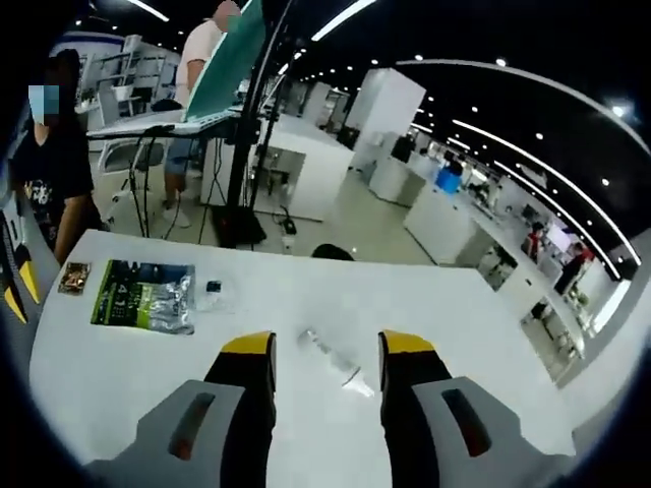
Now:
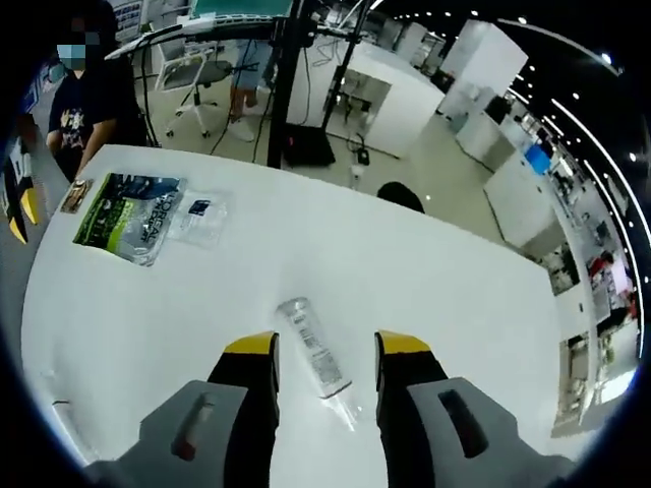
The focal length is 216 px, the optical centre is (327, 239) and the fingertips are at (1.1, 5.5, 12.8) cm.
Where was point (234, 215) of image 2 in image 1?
[243, 288]
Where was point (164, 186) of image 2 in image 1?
[175, 272]
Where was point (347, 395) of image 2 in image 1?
[362, 376]
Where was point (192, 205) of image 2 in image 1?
[207, 285]
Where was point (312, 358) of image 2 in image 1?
[331, 360]
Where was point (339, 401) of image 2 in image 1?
[357, 381]
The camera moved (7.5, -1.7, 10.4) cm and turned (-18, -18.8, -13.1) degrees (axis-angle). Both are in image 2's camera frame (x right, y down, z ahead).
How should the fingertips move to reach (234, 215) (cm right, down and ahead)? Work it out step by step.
In image 1: (243, 288)
Lens distortion: small
Without the rotation = (243, 288) rotated by (18, 18.8, 13.1) degrees = (318, 207)
Parallax in x = 318 − 234 = 84 px
Pixels from centre = 318 − 327 = -9 px
Depth = (focal length × move right − pixels from centre × move ahead) ÷ parallax = (216 × 7.5 − (-9) × 10.4) ÷ 84 = (1620 − (-93.6)) ÷ 84 = 1713.6 ÷ 84 = 20.4 cm
Right of the camera ≈ -9.4 cm
Down from the camera ≈ -2.5 cm
Offset = (right, down, depth) − fingertips = (-9.4, -2.5, 20.4) − (1.1, 5.5, 12.8) = (-10.5, -8.0, 7.6) cm
Between the fingers? no
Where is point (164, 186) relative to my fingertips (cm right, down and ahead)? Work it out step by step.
In image 1: (175, 272)
Lens distortion: too large to triangulate
Depth by eye ≈ 20.0 cm
Right of the camera ≈ -19.7 cm
Down from the camera ≈ -6.4 cm
Offset = (right, down, depth) − fingertips = (-19.7, -6.4, 20.0) − (1.1, 5.5, 12.8) = (-20.8, -11.9, 7.2) cm
Between the fingers? no
